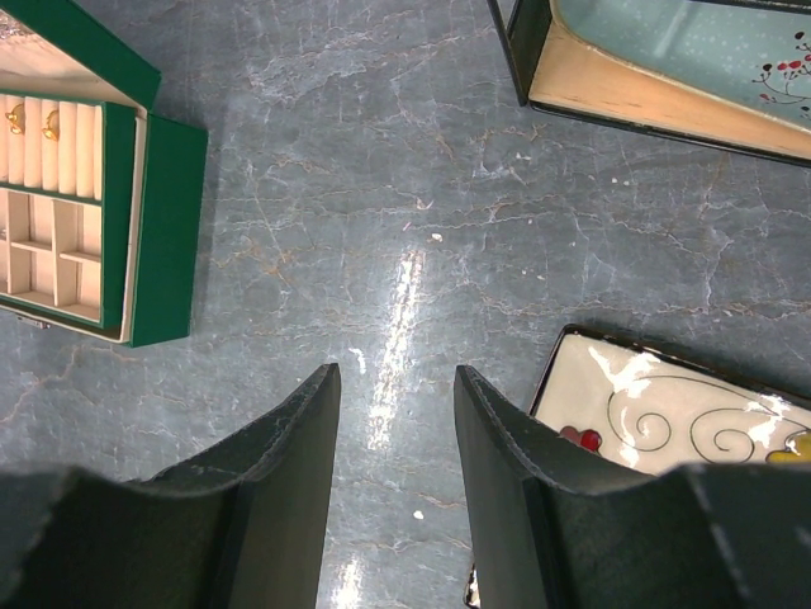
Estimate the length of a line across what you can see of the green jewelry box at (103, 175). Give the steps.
True span ≈ 21.3 cm
Opposite edges: (103, 27), (103, 338)
Apparent span = 338 − 27 = 311 px
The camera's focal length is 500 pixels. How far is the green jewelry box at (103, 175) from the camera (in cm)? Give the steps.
Distance from the camera = focal length × true span ÷ apparent span = 500 × 21.3 ÷ 311 = 34.2 cm
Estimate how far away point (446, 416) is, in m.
0.352
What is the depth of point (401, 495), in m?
0.370
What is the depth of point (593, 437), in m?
0.308
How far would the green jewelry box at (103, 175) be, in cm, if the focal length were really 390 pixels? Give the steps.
Distance from the camera = focal length × true span ÷ apparent span = 390 × 21.3 ÷ 311 = 26.7 cm
